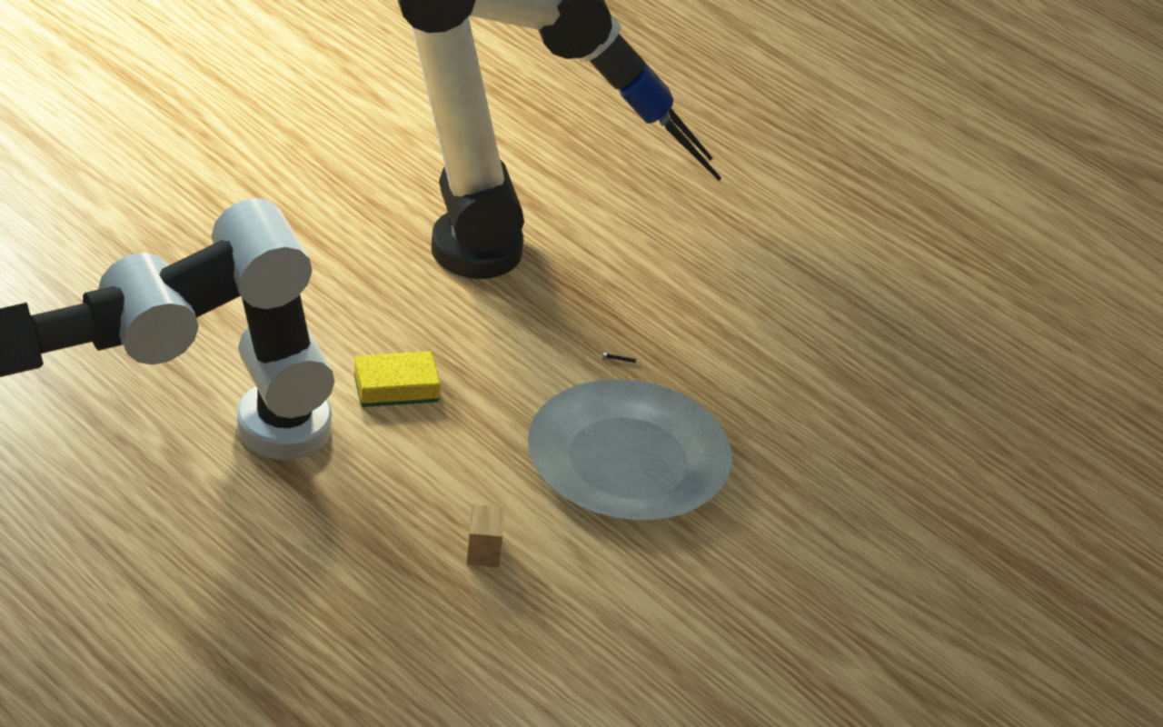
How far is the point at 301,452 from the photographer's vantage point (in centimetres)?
314.0

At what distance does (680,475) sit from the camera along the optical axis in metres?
3.196

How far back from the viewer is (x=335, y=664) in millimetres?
2892

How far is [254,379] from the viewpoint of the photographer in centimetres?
309.2

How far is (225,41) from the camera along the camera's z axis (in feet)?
12.628

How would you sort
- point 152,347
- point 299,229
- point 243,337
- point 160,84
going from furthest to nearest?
point 160,84 > point 299,229 > point 243,337 > point 152,347

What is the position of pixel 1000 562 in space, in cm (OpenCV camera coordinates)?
(53.9, 25.6, 314.1)

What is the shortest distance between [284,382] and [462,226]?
45.3 cm

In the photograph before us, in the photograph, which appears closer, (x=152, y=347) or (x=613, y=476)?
(x=152, y=347)

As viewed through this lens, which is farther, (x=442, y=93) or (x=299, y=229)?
(x=299, y=229)

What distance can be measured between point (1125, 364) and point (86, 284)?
1463 millimetres

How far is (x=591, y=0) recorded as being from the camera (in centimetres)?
332.8

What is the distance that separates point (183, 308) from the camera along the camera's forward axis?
2.907 metres

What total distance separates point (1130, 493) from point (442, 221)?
1.035 metres

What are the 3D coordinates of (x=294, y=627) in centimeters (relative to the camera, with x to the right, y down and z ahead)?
(-34.4, 31.6, 293.0)

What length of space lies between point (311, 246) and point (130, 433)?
1.516 feet

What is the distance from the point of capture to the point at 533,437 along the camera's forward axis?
3197 millimetres
